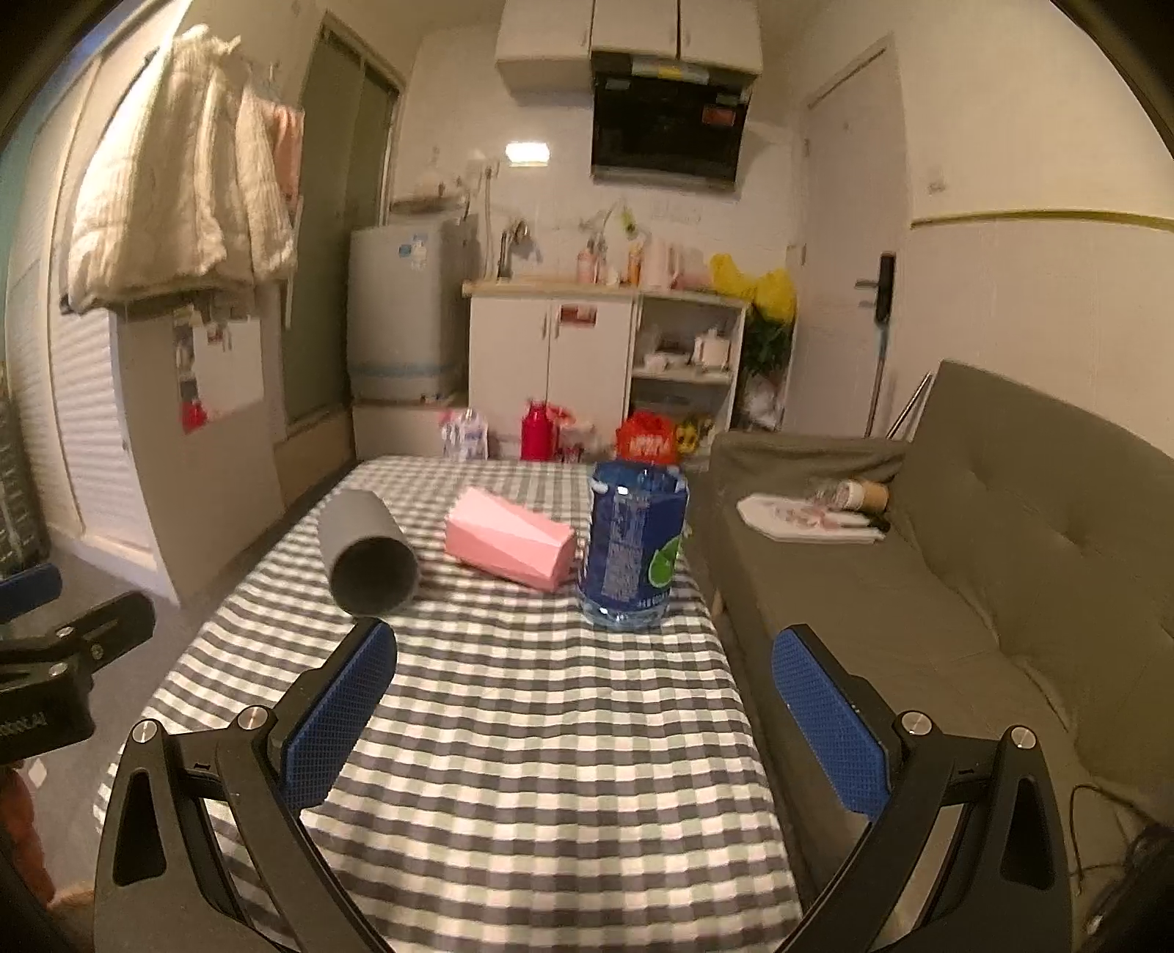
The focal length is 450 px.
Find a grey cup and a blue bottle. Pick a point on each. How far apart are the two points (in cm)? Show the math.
Grey cup: pixel (373, 570), depth ≈ 33.4 cm
Blue bottle: pixel (637, 501), depth ≈ 27.7 cm
Offset across the image ≈ 21.2 cm
Depth offset = 33.4 - 27.7 = 5.7 cm
Distance = √(offset across the image² + depth offset²) = √(21.2² + 5.7²) = 22.0 cm
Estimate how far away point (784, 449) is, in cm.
104.1
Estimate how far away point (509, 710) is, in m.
0.24
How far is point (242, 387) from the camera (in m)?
1.12
